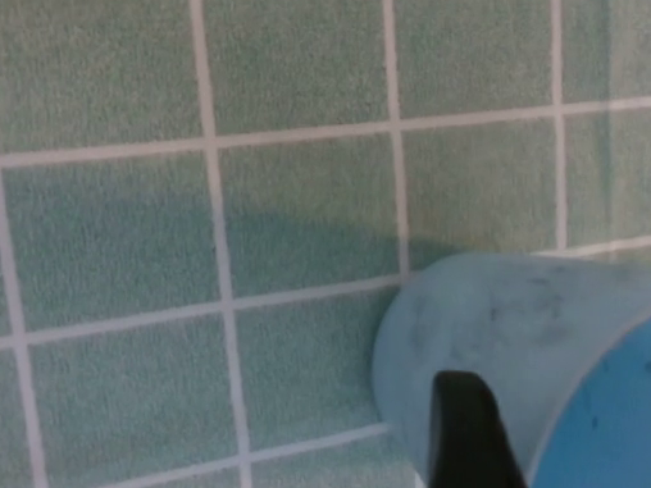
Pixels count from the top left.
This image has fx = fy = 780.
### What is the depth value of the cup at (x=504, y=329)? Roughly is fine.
0.17 m

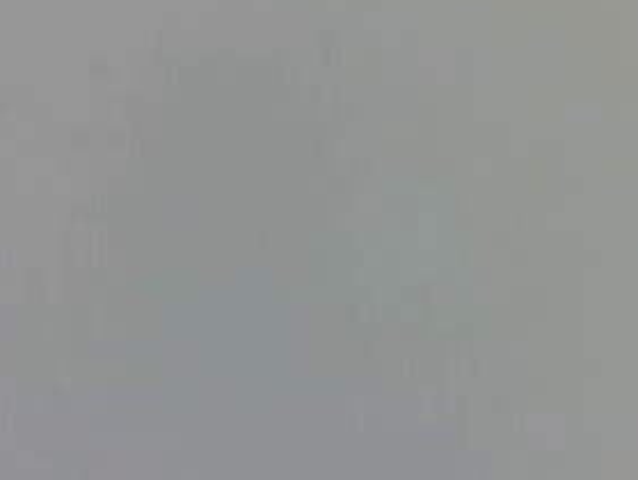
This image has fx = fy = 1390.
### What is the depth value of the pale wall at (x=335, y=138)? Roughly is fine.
0.47 m

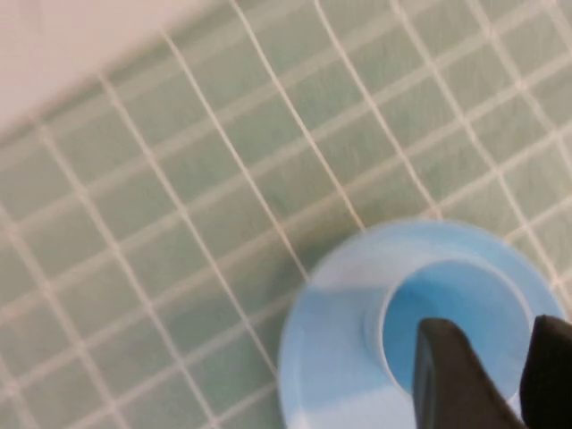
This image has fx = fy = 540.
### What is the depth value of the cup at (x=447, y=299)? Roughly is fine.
0.35 m

